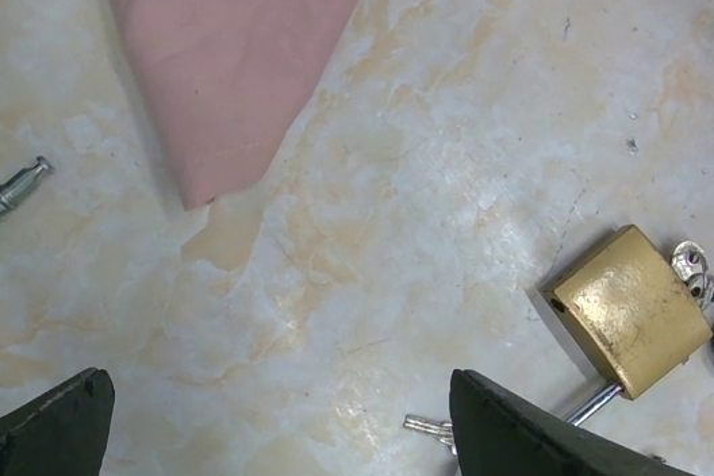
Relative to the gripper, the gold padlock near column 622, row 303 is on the right.
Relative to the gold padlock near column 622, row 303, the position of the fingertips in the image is lower.
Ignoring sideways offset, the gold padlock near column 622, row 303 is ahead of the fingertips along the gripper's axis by 9.1 cm.
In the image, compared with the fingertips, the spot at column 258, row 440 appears lower.
